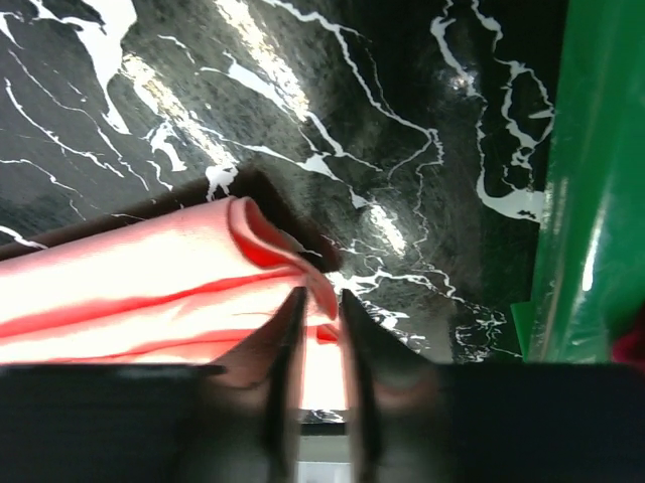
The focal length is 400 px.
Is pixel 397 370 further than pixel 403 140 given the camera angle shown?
No

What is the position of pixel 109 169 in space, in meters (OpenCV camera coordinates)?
(-0.075, -0.027, 0.136)

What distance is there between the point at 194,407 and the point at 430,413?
2.8 centimetres

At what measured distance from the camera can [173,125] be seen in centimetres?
11.8

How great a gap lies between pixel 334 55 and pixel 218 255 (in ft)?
0.262

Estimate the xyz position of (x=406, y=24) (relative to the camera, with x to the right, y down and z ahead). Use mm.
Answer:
(18, -50, 89)

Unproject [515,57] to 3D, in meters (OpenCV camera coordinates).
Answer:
(0.044, -0.044, 0.092)

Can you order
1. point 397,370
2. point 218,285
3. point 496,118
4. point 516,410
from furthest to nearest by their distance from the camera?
point 218,285 > point 496,118 > point 397,370 > point 516,410

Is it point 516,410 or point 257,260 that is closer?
point 516,410

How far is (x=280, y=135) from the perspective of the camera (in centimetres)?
11.7

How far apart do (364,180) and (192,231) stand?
62mm

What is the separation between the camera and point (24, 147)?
13.2cm

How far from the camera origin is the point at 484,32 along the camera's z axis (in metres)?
0.088

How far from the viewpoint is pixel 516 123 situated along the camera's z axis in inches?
4.14

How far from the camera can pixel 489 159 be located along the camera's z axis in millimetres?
115

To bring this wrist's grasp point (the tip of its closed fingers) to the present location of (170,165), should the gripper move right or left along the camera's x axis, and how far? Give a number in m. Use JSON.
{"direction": "left", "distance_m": 0.050}

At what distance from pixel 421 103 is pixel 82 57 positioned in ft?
0.299

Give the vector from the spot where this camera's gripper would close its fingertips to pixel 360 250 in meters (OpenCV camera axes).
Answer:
(0.015, -0.018, 0.007)

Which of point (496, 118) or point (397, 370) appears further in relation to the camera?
point (496, 118)

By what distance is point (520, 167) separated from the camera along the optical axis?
0.116 m

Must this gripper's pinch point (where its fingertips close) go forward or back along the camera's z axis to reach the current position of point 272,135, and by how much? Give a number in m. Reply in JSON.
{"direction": "back", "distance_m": 0.032}

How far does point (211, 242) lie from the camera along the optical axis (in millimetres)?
139

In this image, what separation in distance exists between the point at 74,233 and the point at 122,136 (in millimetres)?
71

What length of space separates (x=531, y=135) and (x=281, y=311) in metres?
0.087

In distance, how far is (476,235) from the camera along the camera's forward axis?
0.467 feet

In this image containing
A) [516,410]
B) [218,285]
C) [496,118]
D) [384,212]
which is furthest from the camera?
[218,285]

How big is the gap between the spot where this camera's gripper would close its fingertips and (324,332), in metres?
0.051
